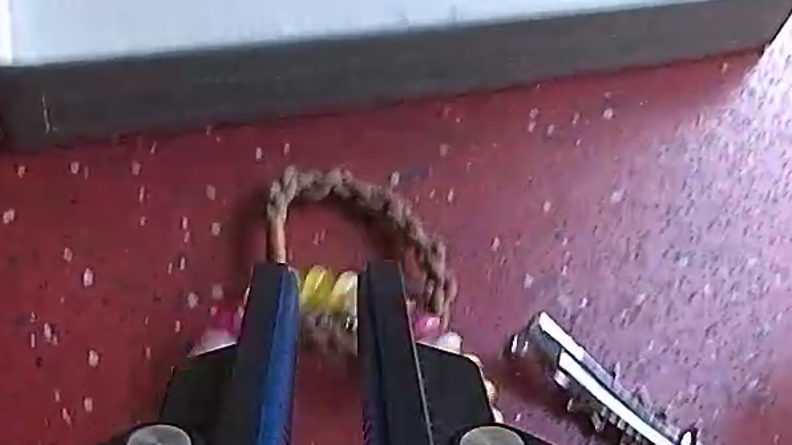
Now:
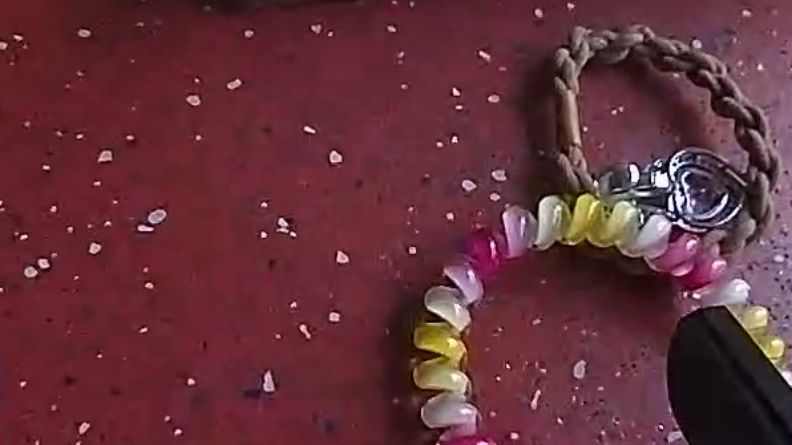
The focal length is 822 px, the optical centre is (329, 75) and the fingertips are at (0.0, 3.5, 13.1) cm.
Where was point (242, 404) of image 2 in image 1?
out of view
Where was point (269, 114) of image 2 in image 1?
[35, 243]
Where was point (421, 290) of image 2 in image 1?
[152, 388]
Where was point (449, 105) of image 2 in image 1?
[179, 237]
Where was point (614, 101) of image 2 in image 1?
[317, 231]
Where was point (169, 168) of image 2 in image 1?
out of view
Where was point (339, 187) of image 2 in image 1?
[90, 305]
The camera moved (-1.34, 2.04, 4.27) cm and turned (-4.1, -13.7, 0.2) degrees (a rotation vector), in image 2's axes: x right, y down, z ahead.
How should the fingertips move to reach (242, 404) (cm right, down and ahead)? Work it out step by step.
Match in image 1: out of view, so can't triangulate
Depth ~ 13.7 cm
Right of the camera ~ -1.5 cm
Down from the camera ~ 5.8 cm
Offset = (right, down, depth) - fingertips = (-1.5, 5.8, 13.7) - (0.0, 3.5, 13.1) = (-1.5, 2.3, 0.6) cm
Would closing now pinch that exact spot? no
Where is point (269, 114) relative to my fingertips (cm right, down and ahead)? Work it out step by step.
Match in image 1: (35, 243)
Lens distortion: too large to triangulate
Depth ~ 17.3 cm
Right of the camera = (x - centre x) * depth / focal length = (269 - 329) * 17.3 / 822 = -1.3 cm
Down from the camera = (y - centre y) * depth / focal length = (114 - 75) * 17.3 / 822 = 0.8 cm
Offset = (right, down, depth) - fingertips = (-1.3, 0.8, 17.3) - (0.0, 3.5, 13.1) = (-1.3, -2.7, 4.2) cm
Would closing now pinch that exact spot? no
